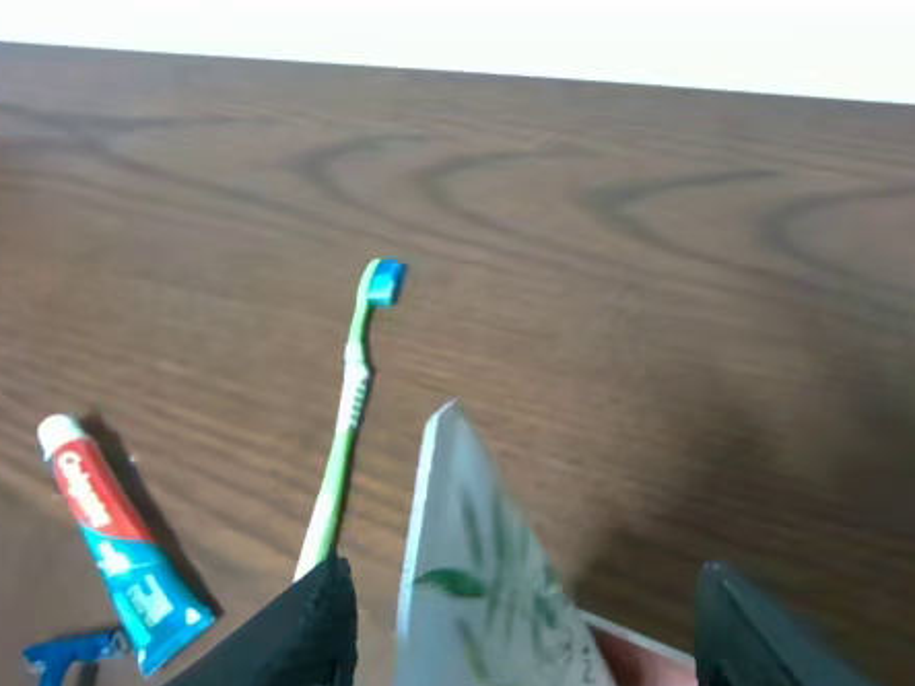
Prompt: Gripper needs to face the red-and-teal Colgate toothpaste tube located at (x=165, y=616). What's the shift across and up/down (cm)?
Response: 15 centimeters to the left, 14 centimeters down

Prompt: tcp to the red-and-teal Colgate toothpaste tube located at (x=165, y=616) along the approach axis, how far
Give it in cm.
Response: around 14 centimeters

